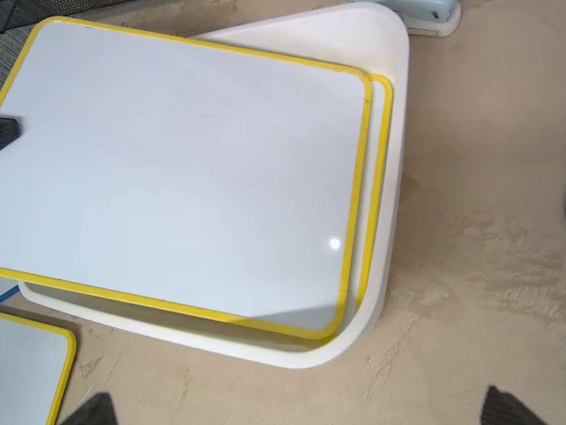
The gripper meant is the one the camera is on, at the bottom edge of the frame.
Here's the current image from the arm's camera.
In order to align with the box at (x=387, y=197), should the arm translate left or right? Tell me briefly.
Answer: The box at (x=387, y=197) lies to the gripper's right.
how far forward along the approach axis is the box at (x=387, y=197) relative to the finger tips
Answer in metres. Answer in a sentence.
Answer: The fingertips would draw level with the box at (x=387, y=197) after a forward move of 0.145 m.
